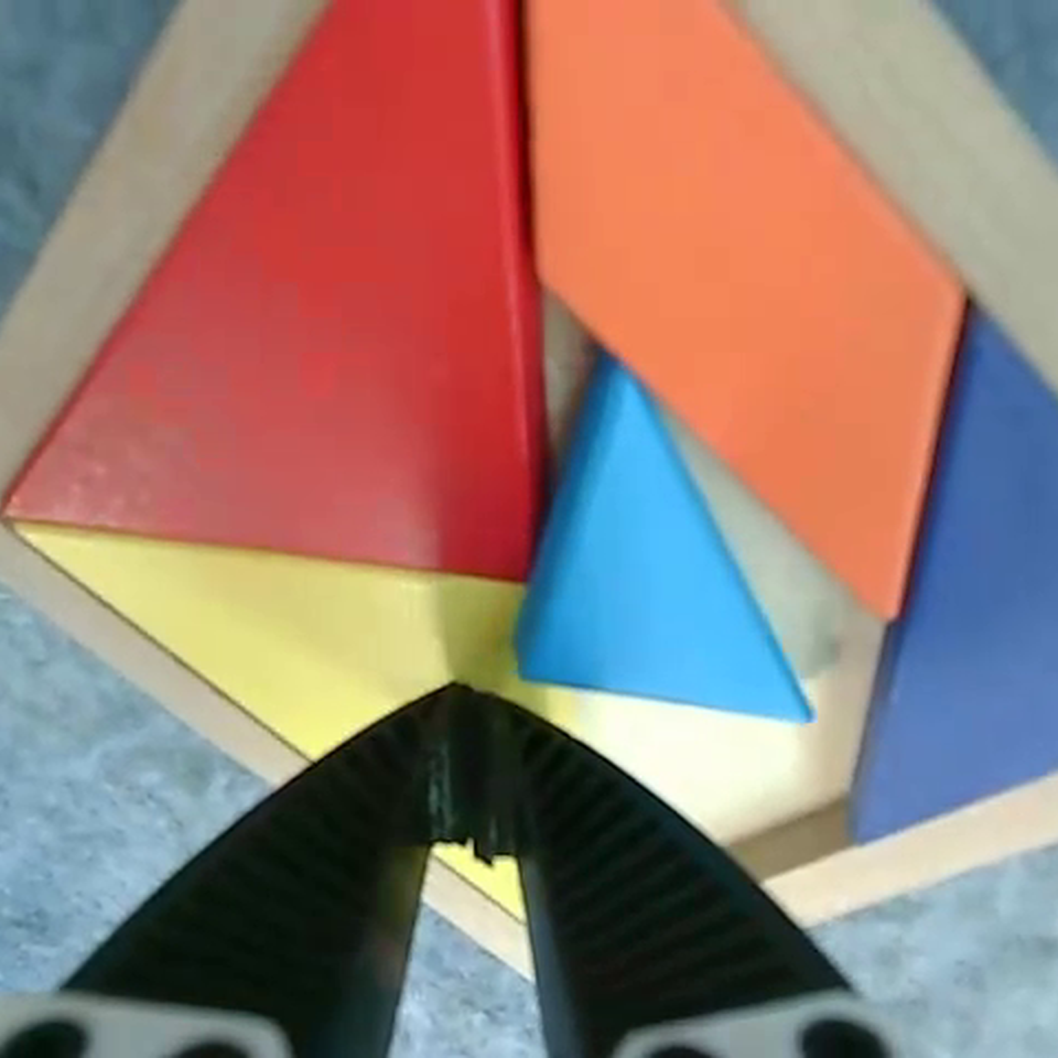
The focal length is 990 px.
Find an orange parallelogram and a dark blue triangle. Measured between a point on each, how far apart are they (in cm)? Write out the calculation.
Orange parallelogram: at (739, 287), depth ≈ 8.5 cm
Dark blue triangle: at (1045, 618), depth ≈ 9.6 cm
Gap in the image plane ≈ 4.3 cm
Depth gap = 9.6 − 8.5 = 1.1 cm
Total distance = √(gap in the image plane² + depth gap²) = √(4.3² + 1.1²) = 4.4 cm
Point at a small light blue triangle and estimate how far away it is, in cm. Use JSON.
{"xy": [642, 563], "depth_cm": 10.3}
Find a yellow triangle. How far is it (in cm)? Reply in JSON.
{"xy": [311, 660], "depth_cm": 12.4}
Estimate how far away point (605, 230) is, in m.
0.09
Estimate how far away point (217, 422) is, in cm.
10.6
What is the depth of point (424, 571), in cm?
11.2
